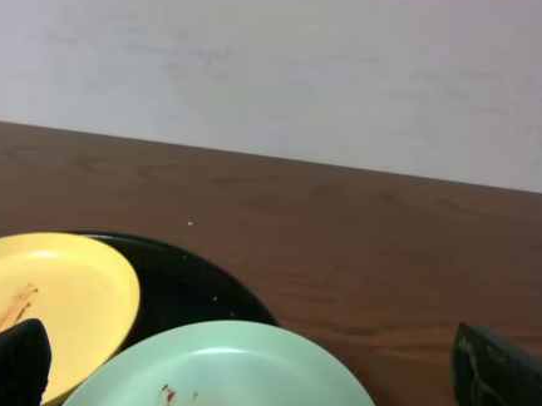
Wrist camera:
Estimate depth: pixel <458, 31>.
20.0 inches
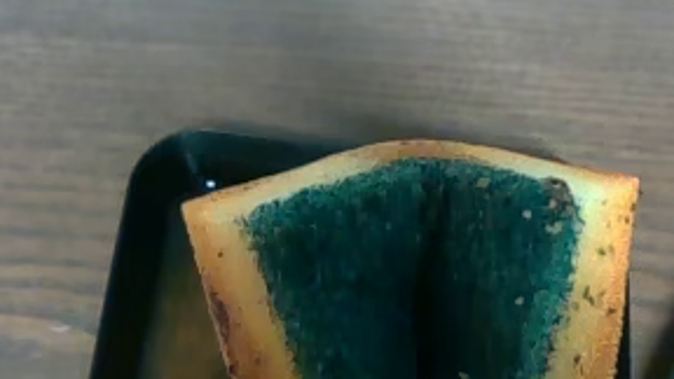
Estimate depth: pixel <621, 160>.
13.3 inches
